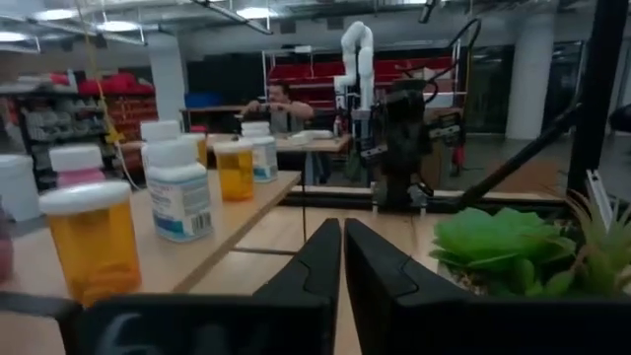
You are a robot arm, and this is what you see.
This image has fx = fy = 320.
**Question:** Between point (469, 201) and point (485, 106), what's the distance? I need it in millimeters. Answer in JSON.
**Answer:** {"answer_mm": 4700}

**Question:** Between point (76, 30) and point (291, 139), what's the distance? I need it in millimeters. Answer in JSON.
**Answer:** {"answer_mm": 4181}

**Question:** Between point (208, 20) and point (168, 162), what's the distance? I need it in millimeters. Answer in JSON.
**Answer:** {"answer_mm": 5083}

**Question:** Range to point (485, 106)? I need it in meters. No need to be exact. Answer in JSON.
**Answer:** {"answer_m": 4.73}

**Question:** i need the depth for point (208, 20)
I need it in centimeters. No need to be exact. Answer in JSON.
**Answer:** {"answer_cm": 456}

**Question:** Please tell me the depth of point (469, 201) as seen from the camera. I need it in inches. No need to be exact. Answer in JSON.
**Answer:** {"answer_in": 28}

